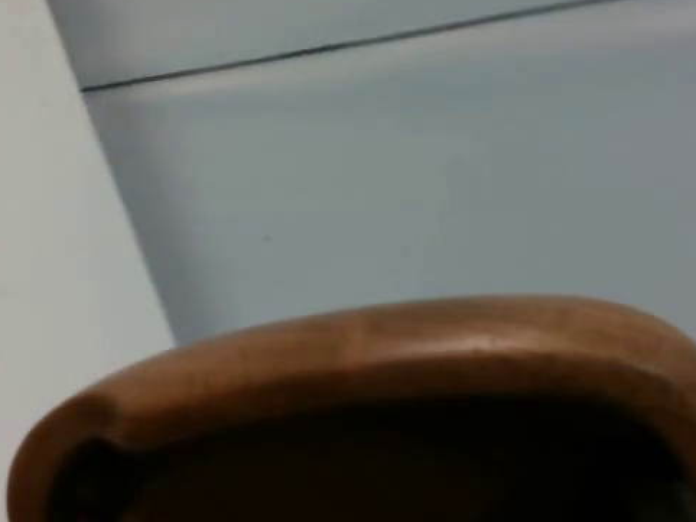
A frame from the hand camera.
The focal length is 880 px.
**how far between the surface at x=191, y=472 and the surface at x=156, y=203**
49.3 centimeters.

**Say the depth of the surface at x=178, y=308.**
62.7 centimeters.

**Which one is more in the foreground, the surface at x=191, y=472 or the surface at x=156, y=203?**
The surface at x=191, y=472.

